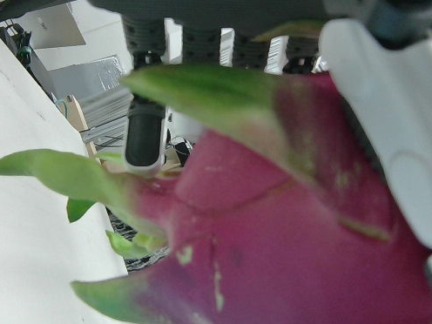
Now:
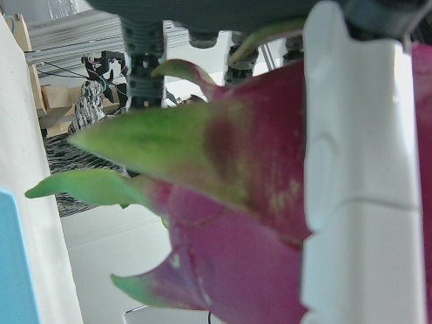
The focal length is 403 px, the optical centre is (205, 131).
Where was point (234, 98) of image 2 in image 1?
moved
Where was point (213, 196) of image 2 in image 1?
moved
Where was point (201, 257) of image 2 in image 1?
moved
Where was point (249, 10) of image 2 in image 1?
on the gripper
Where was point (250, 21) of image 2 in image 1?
on the gripper
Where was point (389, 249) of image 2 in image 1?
out of view
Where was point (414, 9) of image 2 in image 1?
on the gripper
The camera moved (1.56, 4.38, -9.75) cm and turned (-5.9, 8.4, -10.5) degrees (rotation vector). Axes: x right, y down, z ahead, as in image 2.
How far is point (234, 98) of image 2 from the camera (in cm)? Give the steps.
Match in image 1: it moved, so can't triangulate
Depth by eye ≈ 10.0 cm
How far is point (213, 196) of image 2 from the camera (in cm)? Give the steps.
Match in image 1: it moved, so can't triangulate
Depth by eye ≈ 9.7 cm
